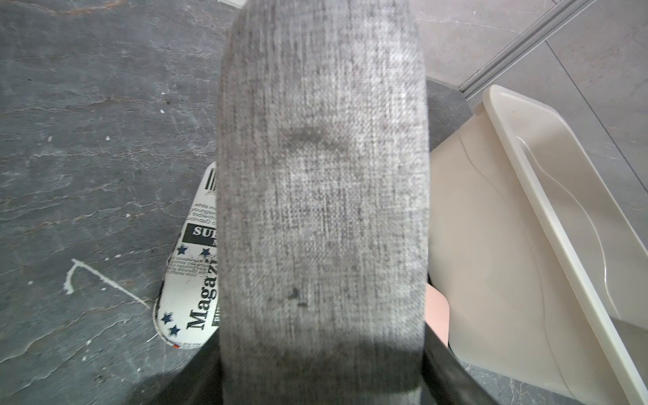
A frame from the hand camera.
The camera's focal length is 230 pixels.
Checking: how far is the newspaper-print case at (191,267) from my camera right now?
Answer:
Roughly 19.2 cm
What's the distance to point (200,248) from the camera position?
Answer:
Roughly 19.9 cm
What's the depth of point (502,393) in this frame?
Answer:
Roughly 32.8 cm
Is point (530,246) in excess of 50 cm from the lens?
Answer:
No
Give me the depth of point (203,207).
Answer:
Roughly 21.2 cm
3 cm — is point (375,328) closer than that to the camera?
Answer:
No
